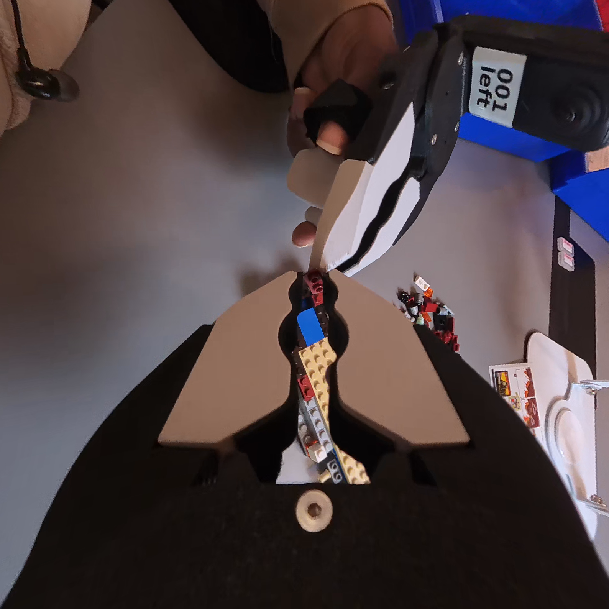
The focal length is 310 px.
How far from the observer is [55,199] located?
177mm

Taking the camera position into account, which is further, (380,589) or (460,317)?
(460,317)

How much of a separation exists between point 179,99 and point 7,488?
246mm

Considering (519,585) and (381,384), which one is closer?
(519,585)

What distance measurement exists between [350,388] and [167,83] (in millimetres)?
249

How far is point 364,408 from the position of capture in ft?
0.230

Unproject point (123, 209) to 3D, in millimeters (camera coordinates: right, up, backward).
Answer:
(-111, 58, -192)

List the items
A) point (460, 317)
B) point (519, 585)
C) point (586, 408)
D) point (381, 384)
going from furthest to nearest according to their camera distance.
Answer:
point (586, 408) → point (460, 317) → point (381, 384) → point (519, 585)

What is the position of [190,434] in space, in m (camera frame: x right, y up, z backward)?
(-0.024, -0.027, -0.067)

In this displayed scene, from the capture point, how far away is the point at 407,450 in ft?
0.206

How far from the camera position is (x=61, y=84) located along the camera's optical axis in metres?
0.145

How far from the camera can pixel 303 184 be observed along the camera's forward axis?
0.161 metres

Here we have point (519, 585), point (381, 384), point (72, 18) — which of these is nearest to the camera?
point (519, 585)

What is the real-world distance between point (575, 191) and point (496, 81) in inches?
17.08

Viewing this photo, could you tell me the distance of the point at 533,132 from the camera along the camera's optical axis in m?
0.166

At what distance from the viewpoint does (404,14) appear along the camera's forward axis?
1.143 feet

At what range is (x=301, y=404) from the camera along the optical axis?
215 millimetres

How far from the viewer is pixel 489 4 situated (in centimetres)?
39.5

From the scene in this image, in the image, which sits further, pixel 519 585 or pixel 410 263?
pixel 410 263

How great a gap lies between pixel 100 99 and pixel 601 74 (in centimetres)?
26.7

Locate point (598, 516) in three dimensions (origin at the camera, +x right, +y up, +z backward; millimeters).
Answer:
(383, -277, -398)

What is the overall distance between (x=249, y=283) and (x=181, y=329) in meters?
0.055

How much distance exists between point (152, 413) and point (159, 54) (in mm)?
256
